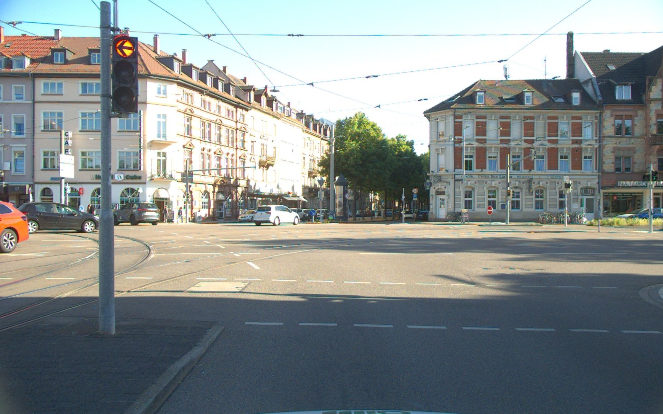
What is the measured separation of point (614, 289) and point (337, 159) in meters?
58.8

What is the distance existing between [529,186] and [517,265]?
4662cm

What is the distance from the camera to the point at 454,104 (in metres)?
57.7

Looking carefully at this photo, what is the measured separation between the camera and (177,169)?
194ft

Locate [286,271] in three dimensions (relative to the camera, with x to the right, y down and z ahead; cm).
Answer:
(-109, 140, 1202)

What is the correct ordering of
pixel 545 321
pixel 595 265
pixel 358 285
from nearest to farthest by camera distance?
1. pixel 545 321
2. pixel 358 285
3. pixel 595 265

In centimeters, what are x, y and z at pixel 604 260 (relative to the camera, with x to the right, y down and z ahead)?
(743, 151, 1547)

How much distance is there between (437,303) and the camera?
28.4 ft

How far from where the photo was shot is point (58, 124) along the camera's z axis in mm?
57216

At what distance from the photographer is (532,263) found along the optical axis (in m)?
14.5

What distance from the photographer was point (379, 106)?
23.7 m

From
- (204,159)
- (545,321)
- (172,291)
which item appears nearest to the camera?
(545,321)

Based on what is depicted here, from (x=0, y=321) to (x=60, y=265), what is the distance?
682 cm

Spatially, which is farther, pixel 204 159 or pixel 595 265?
pixel 204 159

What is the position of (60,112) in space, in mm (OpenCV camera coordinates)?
(-28315, -8879, 57043)

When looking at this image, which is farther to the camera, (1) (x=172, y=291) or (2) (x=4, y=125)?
(2) (x=4, y=125)

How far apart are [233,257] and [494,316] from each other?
8781mm

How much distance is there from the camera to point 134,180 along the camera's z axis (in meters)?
57.1

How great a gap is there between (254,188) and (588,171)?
141 feet

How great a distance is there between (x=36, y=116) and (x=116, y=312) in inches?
2317

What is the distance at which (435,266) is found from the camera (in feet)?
44.6

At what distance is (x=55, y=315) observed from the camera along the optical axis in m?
7.13
